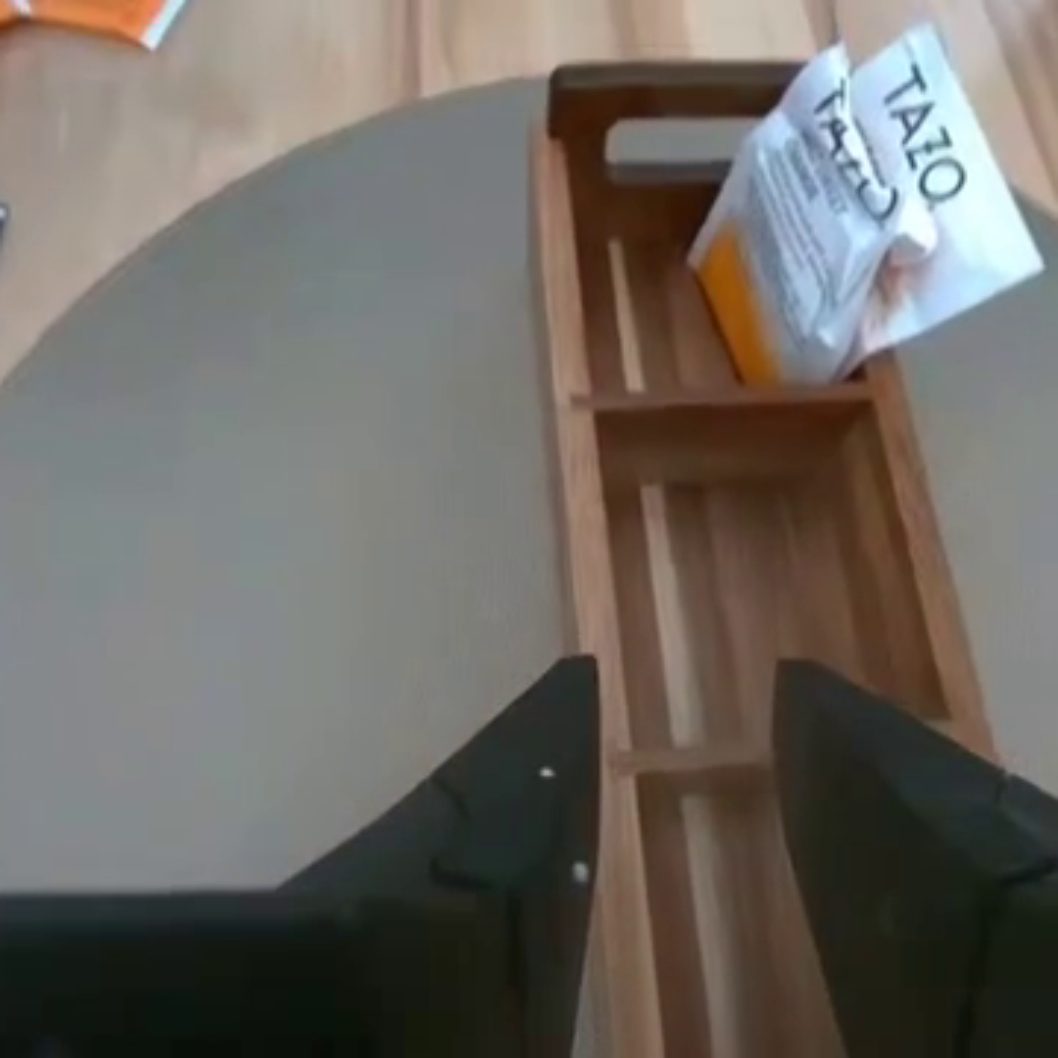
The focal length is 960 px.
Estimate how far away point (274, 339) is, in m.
0.266
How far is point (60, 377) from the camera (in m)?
0.256
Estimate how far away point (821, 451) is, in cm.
23.3
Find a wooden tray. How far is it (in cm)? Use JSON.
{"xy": [745, 498], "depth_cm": 24.7}
